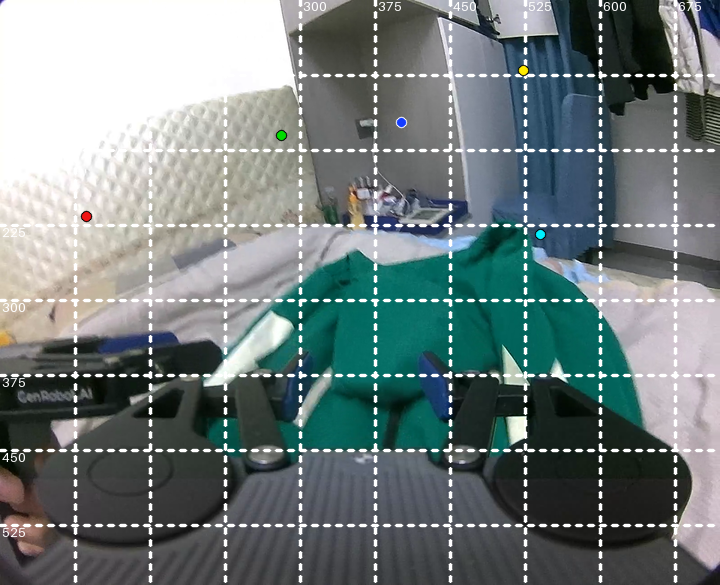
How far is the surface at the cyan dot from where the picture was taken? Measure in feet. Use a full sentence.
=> From where the picture was taken, the surface at the cyan dot is about 4.3 ft away.
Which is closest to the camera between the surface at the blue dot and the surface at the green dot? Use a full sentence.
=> Of the surface at the blue dot and the surface at the green dot, nearest the camera position is the surface at the green dot.
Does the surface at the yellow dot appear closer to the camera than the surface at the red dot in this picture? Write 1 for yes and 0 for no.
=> 0
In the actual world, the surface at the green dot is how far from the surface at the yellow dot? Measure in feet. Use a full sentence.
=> Measured in 3D, the distance from the surface at the green dot to the surface at the yellow dot is 4.7 ft.
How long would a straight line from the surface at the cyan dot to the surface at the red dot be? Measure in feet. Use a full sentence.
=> The Euclidean distance from the surface at the cyan dot to the surface at the red dot measures 5.4 ft.
